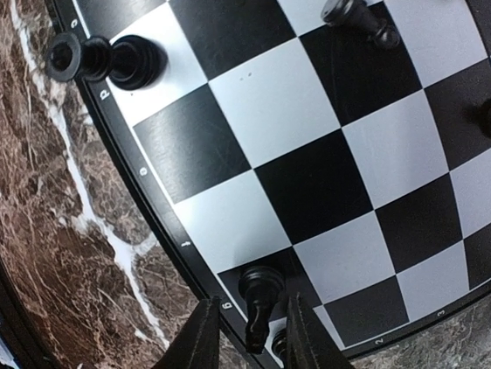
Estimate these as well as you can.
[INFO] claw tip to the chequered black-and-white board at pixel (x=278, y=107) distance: 6.9 centimeters
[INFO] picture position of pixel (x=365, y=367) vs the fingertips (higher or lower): lower
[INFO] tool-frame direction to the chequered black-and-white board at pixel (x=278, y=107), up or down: up
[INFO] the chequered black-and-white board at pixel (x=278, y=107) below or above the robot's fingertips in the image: above
